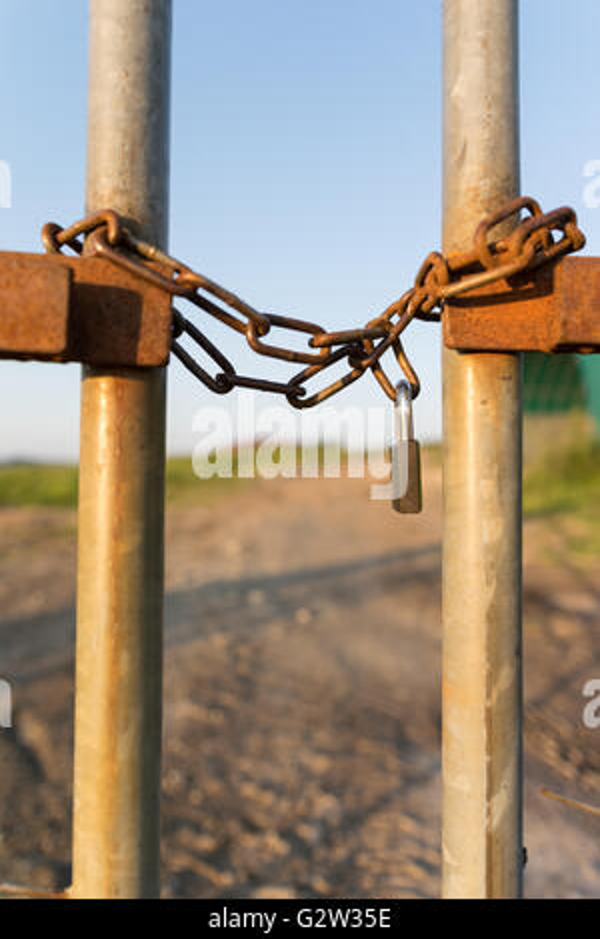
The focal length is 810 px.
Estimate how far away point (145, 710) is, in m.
0.402
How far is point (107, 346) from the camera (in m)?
0.394
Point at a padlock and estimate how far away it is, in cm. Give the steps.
Pixel: (405, 456)
Opposite edges: (403, 382), (407, 514)
Apparent size = sqrt((407 - 403)^2 + (514 - 382)^2) = 132 px
Physical size ≈ 7.3 cm
Depth = focal length * physical size / apparent size = 810 * 7.3 / 132 = 44.8 cm
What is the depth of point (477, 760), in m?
0.408
